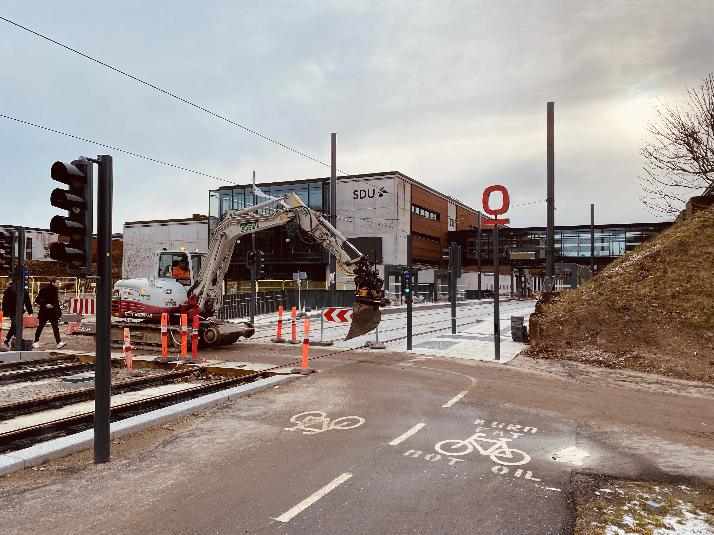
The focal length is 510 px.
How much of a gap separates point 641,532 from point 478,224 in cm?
5665

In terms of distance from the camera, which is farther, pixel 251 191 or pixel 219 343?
pixel 251 191

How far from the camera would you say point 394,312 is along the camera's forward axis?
108 feet

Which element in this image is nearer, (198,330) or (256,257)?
(198,330)

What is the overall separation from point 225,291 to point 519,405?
21.2 metres

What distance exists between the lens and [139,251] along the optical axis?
62.6 m

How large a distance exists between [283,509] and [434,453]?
2.14 meters

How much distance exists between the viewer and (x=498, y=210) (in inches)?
530

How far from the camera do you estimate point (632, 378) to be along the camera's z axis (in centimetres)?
1155

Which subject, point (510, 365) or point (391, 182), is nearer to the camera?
point (510, 365)

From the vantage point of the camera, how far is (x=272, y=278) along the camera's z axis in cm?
5422

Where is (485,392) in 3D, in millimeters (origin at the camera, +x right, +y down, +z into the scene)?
(2365, 2300, 9328)

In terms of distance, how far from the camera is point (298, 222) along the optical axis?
1448cm

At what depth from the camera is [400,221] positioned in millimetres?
51312

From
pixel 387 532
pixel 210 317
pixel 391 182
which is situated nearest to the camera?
pixel 387 532

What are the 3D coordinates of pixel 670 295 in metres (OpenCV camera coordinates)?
(9.00, 0.80, 14.52)

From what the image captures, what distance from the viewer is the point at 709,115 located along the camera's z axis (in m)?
8.94

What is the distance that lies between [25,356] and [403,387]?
380 inches

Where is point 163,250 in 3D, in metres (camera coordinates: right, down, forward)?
(-5.81, -0.52, 15.17)

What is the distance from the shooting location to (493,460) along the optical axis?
558cm

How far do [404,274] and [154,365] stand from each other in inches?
307

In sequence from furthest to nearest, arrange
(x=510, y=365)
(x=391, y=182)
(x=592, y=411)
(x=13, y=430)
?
(x=391, y=182) > (x=510, y=365) > (x=592, y=411) > (x=13, y=430)

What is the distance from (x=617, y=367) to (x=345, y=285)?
102ft
